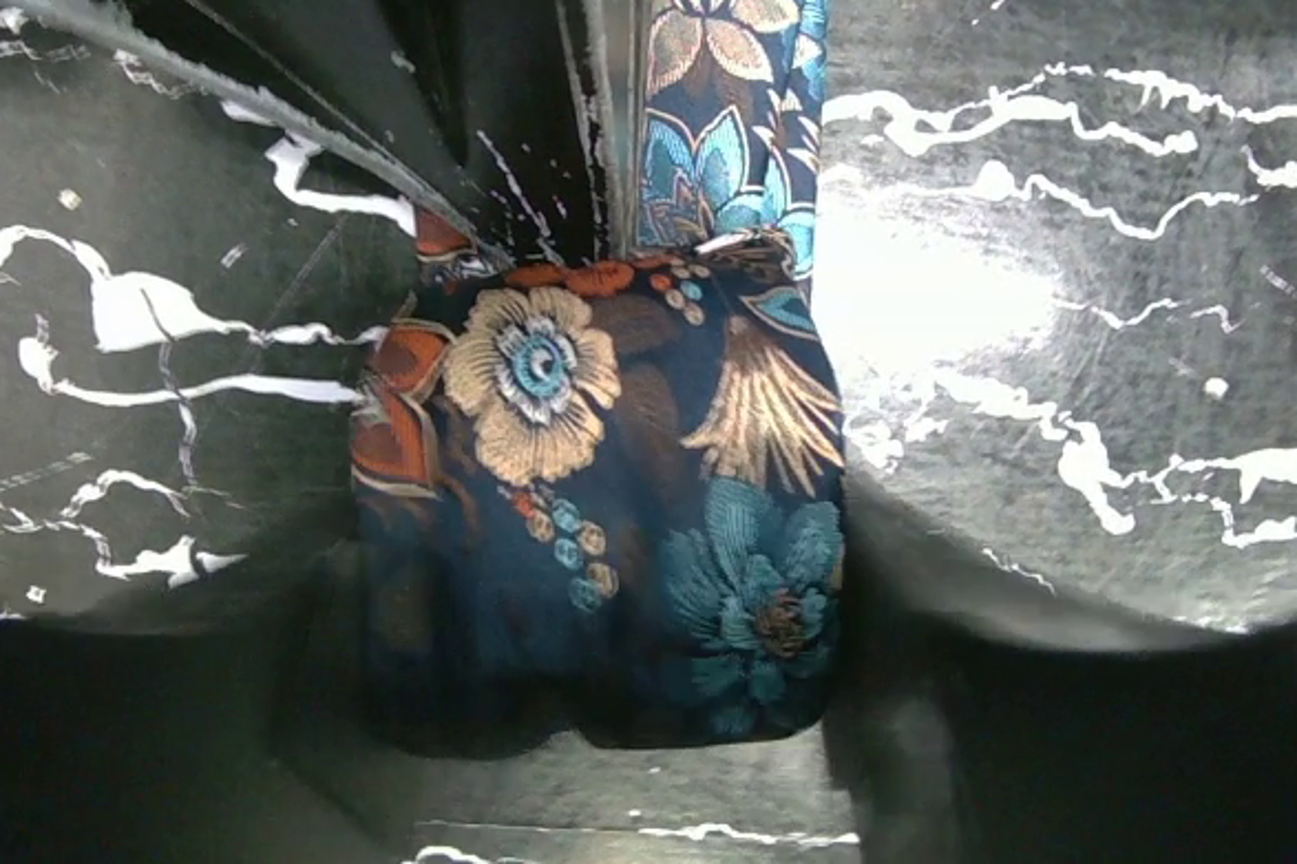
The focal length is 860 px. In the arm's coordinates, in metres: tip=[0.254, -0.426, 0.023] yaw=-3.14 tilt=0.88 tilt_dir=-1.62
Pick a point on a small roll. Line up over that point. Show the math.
Small roll: at (602, 454)
Where the gripper would land: (630, 453)
Gap right in the image ≈ -0.007 m
Gap up in the image ≈ 0.006 m
Image right, in the arm's axes = (cos(yaw), sin(yaw)) = (cos(-3.14), sin(-3.14)) = (-1.000, -0.002)
Image up, in the arm's axes = (-sin(yaw), cos(yaw)) = (0.002, -1.000)
Move = gap right × image right + gap up × image up = -0.007 × (-1.000, -0.002) + 0.006 × (0.002, -1.000) = (0.007, -0.006) m
Goal = tip + move = (0.254, -0.426) + (0.007, -0.006) = (0.261, -0.432) m
Distance to move = √(0.007² + (-0.006)²) = 0.009 m
Lined up to begin with (within 0.02 m)? 0.009 < 0.02, so yes
